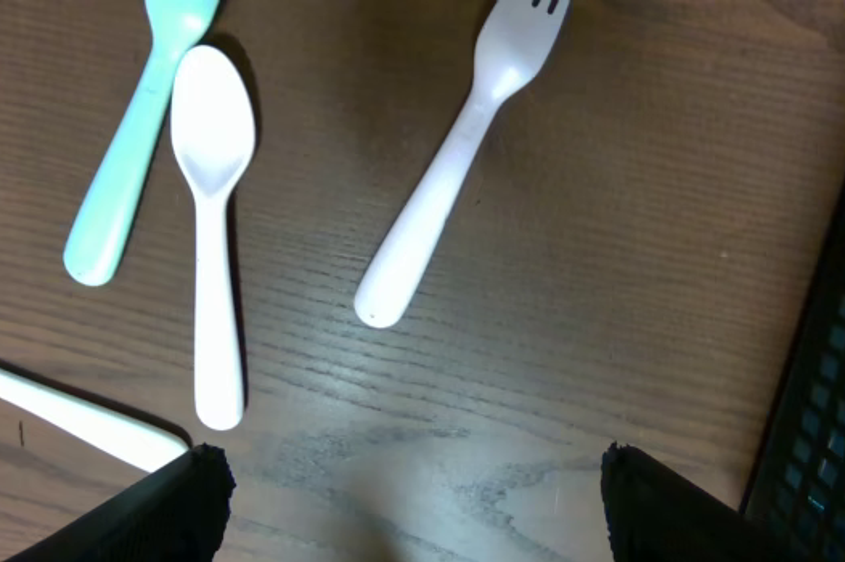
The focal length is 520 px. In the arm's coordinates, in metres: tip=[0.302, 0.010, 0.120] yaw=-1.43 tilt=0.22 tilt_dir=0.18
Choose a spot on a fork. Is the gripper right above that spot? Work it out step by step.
Fork: pixel (497, 77)
Where the gripper would land: (411, 299)
Gap right in the picture ≈ 0.030 m
Gap up in the picture ≈ 0.087 m
Picture right, in the arm's axes = (cos(yaw), sin(yaw)) = (cos(-1.43), sin(-1.43)) = (0.140, -0.990)
Picture up, in the arm's axes = (-sin(yaw), cos(yaw)) = (0.990, 0.140)
Move = gap right × picture right + gap up × picture up = 0.030 × (0.140, -0.990) + 0.087 × (0.990, 0.140) = (0.090, -0.018) m
Target = tip + move = (0.302, 0.010) + (0.090, -0.018) = (0.392, -0.008) m
Length of the move = √(0.090² + (-0.018)²) = 0.092 m
Lined up (within 0.02 m)? 0.092 ≥ 0.02, so no
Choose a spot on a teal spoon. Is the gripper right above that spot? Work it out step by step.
Teal spoon: pixel (93, 264)
Where the gripper would land: (411, 299)
Gap right in the picture ≈ -0.133 m
Gap up in the picture ≈ 0.014 m
Picture right, in the arm's axes = (cos(yaw), sin(yaw)) = (cos(-1.43), sin(-1.43)) = (0.140, -0.990)
Picture up, in the arm's axes = (-sin(yaw), cos(yaw)) = (0.990, 0.140)
Move = gap right × picture right + gap up × picture up = -0.133 × (0.140, -0.990) + 0.014 × (0.990, 0.140) = (-0.005, 0.134) m
Target = tip + move = (0.302, 0.010) + (-0.005, 0.134) = (0.297, 0.144) m
Length of the move = √((-0.005)² + 0.134²) = 0.134 m
Lined up (within 0.02 m)? 0.134 ≥ 0.02, so no
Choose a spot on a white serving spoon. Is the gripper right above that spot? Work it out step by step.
White serving spoon: pixel (211, 109)
Where the gripper would land: (411, 299)
Gap right in the picture ≈ -0.077 m
Gap up in the picture ≈ 0.075 m
Picture right, in the arm's axes = (cos(yaw), sin(yaw)) = (cos(-1.43), sin(-1.43)) = (0.140, -0.990)
Picture up, in the arm's axes = (-sin(yaw), cos(yaw)) = (0.990, 0.140)
Move = gap right × picture right + gap up × picture up = -0.077 × (0.140, -0.990) + 0.075 × (0.990, 0.140) = (0.063, 0.087) m
Target = tip + move = (0.302, 0.010) + (0.063, 0.087) = (0.365, 0.097) m
Length of the move = √(0.063² + 0.087²) = 0.107 m
Lined up (within 0.02 m)? 0.107 ≥ 0.02, so no
